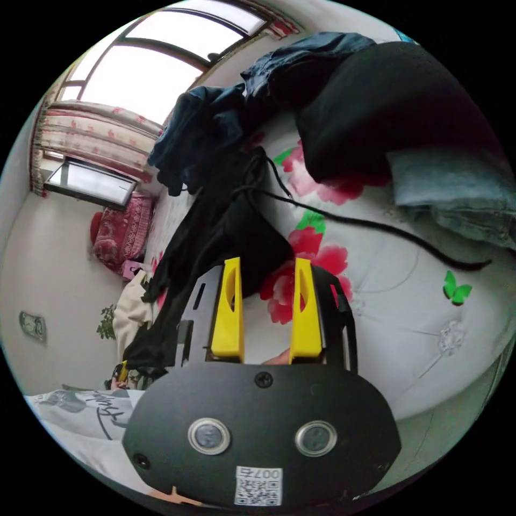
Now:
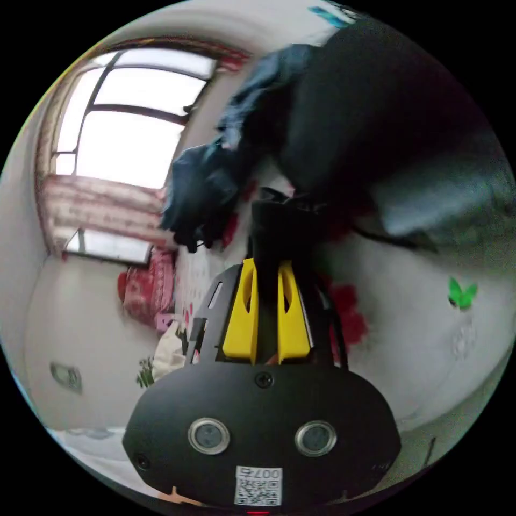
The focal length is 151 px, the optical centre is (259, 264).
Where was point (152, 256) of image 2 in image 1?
[132, 198]
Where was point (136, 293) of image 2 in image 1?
[108, 237]
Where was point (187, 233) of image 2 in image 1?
[173, 172]
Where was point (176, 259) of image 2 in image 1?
[155, 205]
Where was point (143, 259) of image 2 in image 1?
[122, 201]
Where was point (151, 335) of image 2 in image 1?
[116, 282]
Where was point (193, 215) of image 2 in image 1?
[186, 152]
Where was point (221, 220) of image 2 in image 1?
[214, 165]
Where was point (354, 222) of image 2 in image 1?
[362, 188]
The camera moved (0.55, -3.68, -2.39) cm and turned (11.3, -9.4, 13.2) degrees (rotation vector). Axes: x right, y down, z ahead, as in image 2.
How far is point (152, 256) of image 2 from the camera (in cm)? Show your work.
Match in image 1: (132, 198)
Lens distortion: too large to triangulate
Estimated depth ≈ 170.5 cm
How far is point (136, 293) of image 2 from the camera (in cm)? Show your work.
Match in image 1: (108, 237)
Lens distortion: too large to triangulate
Estimated depth ≈ 135.6 cm
